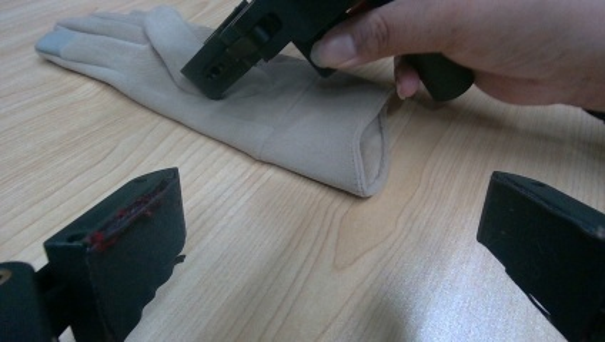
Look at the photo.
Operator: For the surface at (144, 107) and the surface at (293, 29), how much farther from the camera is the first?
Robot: 2.5 in
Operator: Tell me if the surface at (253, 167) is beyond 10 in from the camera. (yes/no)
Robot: no
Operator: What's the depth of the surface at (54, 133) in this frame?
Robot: 6.6 in
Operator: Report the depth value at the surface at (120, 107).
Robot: 7.3 in
